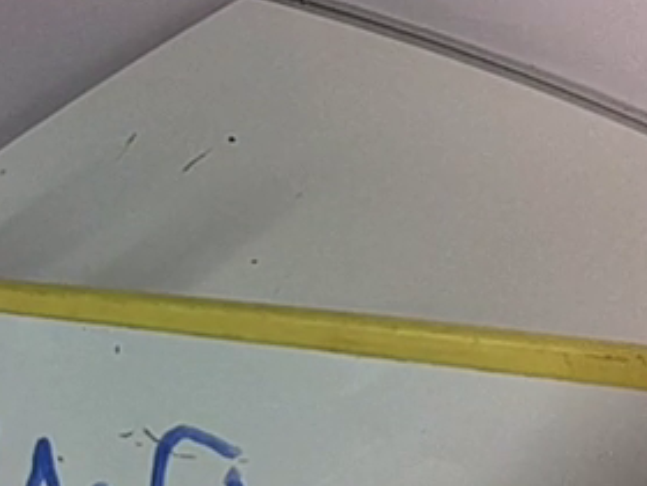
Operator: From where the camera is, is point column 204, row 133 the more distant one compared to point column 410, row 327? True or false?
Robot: True
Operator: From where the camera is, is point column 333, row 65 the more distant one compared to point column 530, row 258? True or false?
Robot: True
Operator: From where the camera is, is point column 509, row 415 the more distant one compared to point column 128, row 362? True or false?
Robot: False
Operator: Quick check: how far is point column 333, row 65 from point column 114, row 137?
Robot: 0.167 metres
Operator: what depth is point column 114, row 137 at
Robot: 0.553 metres
